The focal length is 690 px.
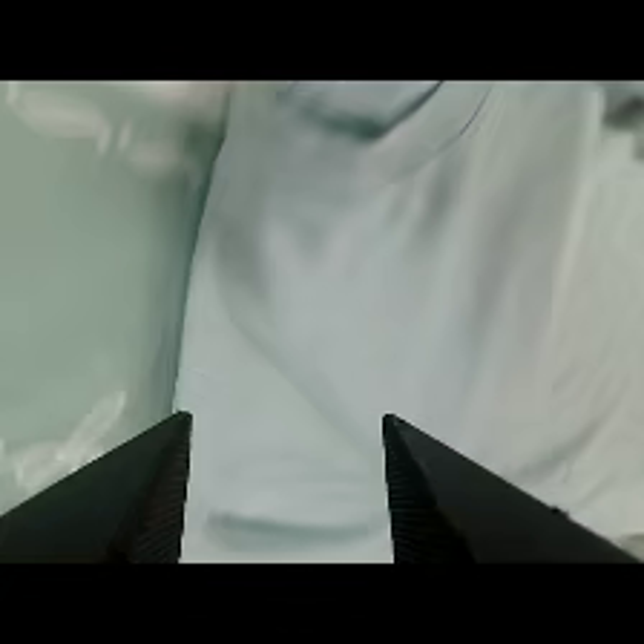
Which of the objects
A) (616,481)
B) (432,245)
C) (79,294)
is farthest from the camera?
(616,481)

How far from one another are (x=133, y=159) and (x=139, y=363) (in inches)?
2.85

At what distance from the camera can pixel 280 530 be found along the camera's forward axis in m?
0.32

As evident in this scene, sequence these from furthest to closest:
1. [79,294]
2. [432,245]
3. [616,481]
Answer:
[616,481], [432,245], [79,294]

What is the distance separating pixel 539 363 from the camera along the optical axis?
1.312 ft

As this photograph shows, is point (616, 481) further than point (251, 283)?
Yes

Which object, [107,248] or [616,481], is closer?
[107,248]

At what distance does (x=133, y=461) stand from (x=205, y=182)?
16.6 cm

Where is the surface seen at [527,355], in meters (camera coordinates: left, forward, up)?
(-0.128, 0.390, -0.012)

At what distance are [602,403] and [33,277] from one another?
380mm

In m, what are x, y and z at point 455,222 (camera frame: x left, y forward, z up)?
(-0.072, 0.322, 0.052)

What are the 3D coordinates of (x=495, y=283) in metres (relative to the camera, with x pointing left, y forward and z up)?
(-0.100, 0.353, 0.026)

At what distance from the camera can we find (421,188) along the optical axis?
0.30m

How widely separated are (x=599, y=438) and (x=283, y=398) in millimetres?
282

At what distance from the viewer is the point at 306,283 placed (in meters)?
0.28

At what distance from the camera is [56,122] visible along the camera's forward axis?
0.21 m

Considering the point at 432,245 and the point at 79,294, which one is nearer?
the point at 79,294

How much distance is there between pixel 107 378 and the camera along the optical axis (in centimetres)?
24.5

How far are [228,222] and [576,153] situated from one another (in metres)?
0.20

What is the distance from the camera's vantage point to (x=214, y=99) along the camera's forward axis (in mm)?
232

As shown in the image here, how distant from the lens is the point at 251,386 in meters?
0.28

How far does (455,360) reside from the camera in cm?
35.5

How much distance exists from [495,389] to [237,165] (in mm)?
211
